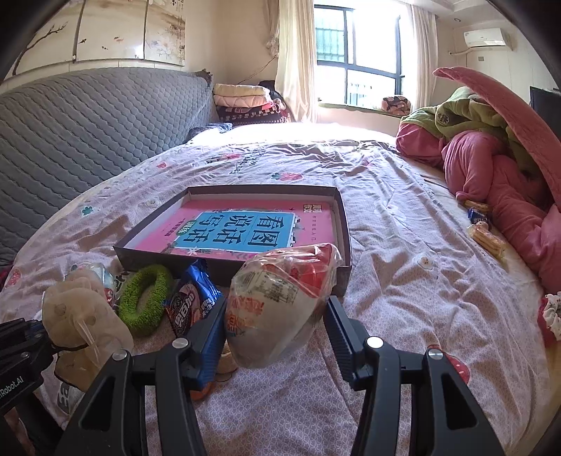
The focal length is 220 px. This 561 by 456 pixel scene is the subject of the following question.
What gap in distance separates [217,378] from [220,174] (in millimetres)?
498

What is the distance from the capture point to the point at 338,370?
14.0cm

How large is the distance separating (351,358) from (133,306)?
215 millimetres

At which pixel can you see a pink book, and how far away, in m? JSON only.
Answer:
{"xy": [245, 225], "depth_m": 0.319}

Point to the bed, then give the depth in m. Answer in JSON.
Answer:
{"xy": [403, 253], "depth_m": 0.248}

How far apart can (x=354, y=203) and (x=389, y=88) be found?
360.8 centimetres

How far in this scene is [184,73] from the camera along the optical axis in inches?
45.80

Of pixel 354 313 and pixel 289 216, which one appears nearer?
pixel 354 313

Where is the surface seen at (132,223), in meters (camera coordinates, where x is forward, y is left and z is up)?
(0.343, 0.279, 0.042)

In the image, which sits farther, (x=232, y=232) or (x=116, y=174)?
(x=116, y=174)

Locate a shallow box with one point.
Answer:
[342, 225]

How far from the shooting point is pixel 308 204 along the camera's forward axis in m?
0.37

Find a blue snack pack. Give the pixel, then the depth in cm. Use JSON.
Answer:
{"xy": [191, 302], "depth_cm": 15.9}

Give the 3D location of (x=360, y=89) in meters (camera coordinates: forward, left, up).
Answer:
(2.584, -1.314, 2.493)

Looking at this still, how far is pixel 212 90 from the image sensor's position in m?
1.51

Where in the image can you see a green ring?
[144, 298]

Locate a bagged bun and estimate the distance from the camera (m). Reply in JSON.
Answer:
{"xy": [277, 298], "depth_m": 0.091}

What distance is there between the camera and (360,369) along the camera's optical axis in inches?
2.57

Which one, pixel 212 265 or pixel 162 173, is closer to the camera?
pixel 212 265

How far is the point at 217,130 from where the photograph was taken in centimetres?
100.3

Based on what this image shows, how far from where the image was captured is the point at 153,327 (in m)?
0.17

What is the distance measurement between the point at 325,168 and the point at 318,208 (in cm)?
25.4

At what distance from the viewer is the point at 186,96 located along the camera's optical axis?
1.14 meters
